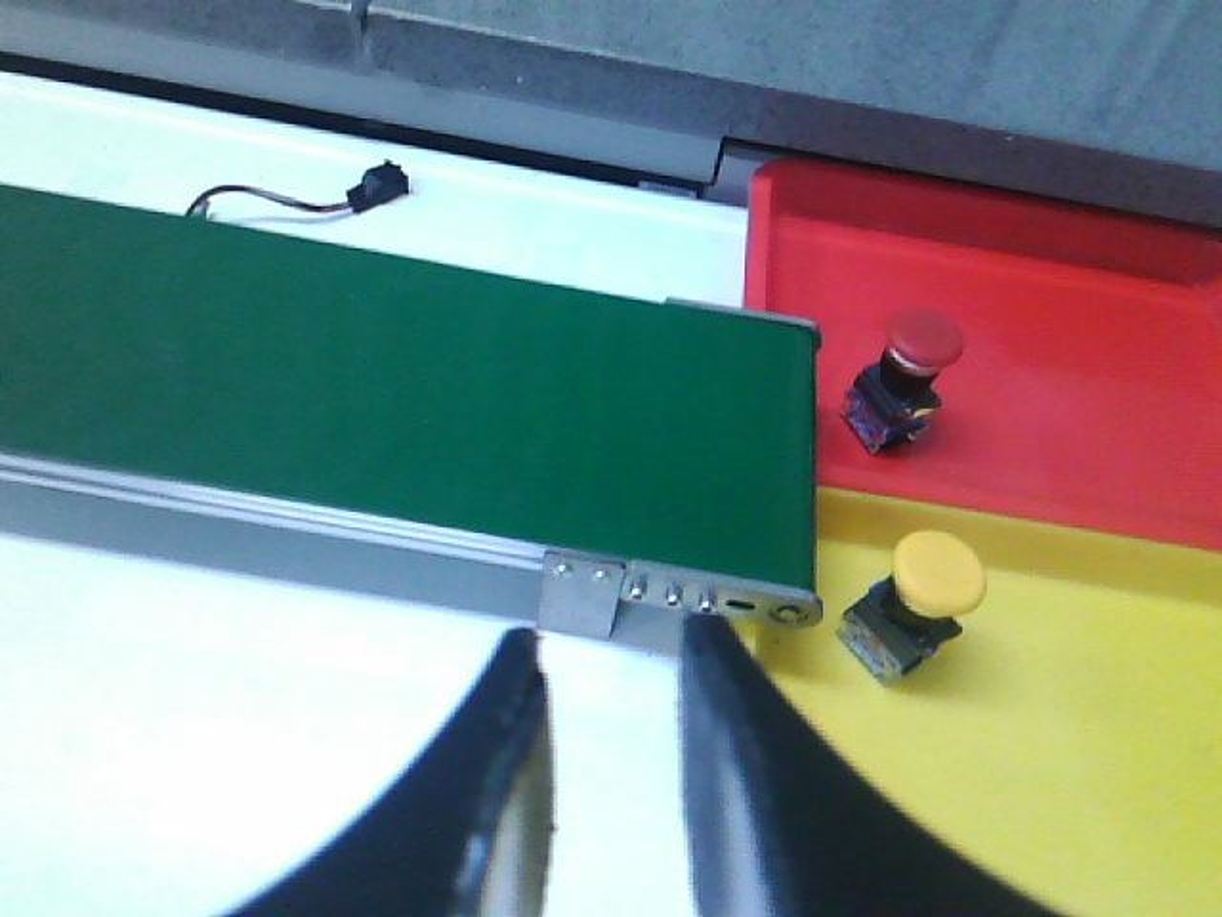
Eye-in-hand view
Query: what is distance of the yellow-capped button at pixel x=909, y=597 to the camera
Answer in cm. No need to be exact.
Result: Maybe 37 cm.
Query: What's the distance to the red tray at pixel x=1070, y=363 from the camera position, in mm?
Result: Close to 562 mm.
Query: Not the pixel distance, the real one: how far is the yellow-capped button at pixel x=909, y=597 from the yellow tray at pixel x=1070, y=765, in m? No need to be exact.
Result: Roughly 0.12 m in a straight line.
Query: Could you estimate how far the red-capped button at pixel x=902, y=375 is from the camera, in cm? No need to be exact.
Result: It's roughly 46 cm from the lens.
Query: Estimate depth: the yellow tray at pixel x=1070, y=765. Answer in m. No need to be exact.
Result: About 0.41 m.
